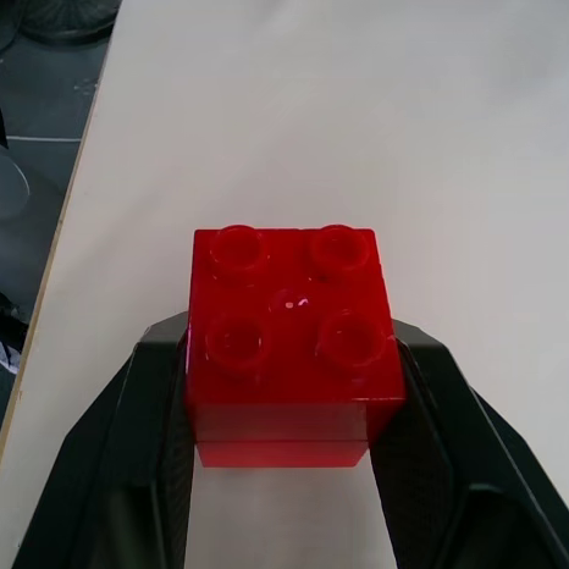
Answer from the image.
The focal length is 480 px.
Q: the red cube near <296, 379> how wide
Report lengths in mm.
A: Around 32 mm
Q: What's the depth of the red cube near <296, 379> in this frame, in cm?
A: Around 7.0 cm
